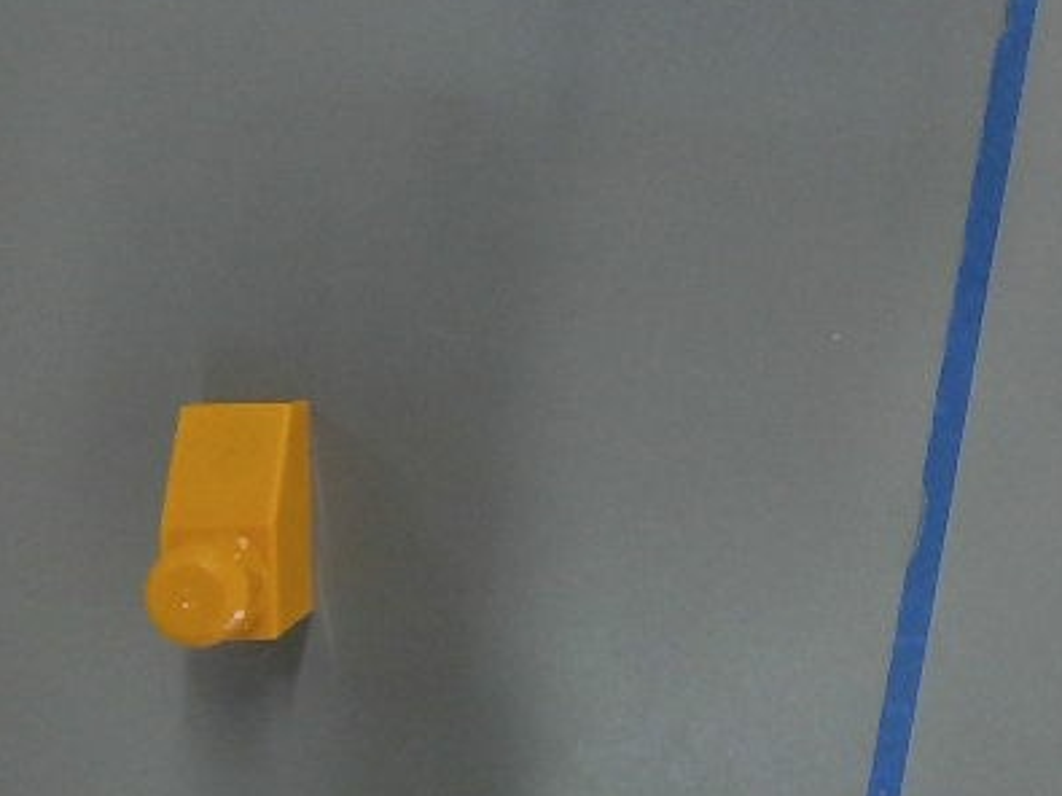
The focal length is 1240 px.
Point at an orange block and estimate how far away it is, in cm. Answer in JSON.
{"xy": [229, 576], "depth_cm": 32.2}
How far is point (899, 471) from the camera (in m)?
0.378
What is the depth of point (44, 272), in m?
0.369
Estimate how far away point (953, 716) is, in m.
0.381
